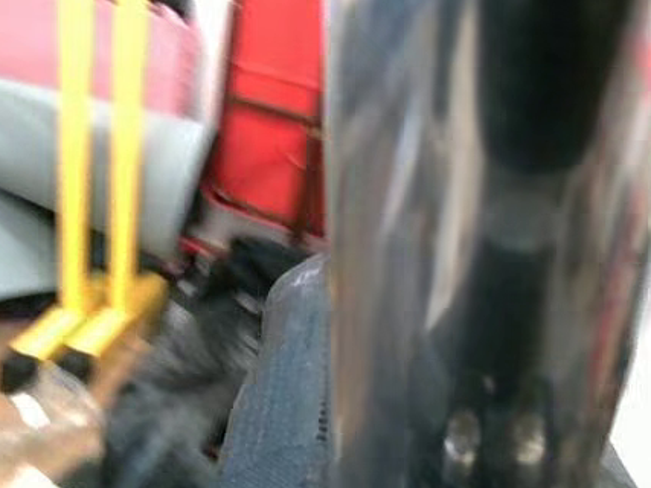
[request] Which one is more distant from the lens: pixel (x=48, y=452) or pixel (x=497, y=447)?
[reply] Pixel (x=48, y=452) lies farther out.
[request] Depth to the pole at pixel (x=490, y=177), please. Report lengths in millimetres.
[reply] Maybe 50 millimeters.
[request] What distance is there between pixel (x=41, y=421) and the pole at pixel (x=490, y=177)? Report lengths in millimetres.
[reply] roughly 1020 millimeters
